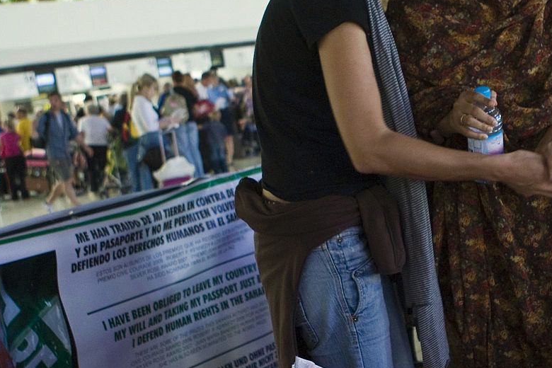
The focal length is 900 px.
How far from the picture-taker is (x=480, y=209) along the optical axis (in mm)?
1904

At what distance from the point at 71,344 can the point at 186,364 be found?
0.42 meters

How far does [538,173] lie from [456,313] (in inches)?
16.2

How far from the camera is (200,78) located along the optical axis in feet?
54.6

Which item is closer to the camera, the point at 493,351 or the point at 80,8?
the point at 493,351

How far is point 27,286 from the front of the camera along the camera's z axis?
2.61 m

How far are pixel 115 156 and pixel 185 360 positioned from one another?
10.8 meters

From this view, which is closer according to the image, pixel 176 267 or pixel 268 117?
pixel 268 117

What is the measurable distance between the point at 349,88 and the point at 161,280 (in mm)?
1392

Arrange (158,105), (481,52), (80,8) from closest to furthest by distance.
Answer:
(481,52)
(158,105)
(80,8)

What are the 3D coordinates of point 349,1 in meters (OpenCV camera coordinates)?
(0.14, -0.34, 1.70)

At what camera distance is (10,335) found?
8.36ft

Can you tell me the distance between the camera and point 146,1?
16341 mm

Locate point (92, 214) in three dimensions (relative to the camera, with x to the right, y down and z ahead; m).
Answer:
(-0.60, 0.10, 3.05)

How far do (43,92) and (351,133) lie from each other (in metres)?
13.8

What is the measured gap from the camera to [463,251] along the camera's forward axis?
1909 mm

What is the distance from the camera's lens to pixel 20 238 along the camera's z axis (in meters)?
2.60

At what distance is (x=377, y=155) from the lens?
1.70 metres

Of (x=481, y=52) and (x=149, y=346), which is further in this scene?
(x=149, y=346)

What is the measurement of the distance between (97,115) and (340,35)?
42.9 ft

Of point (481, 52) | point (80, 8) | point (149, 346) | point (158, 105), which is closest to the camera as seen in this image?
point (481, 52)

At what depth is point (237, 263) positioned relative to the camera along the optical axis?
3138 mm

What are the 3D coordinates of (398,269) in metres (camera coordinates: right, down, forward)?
(0.25, 0.18, 1.84)
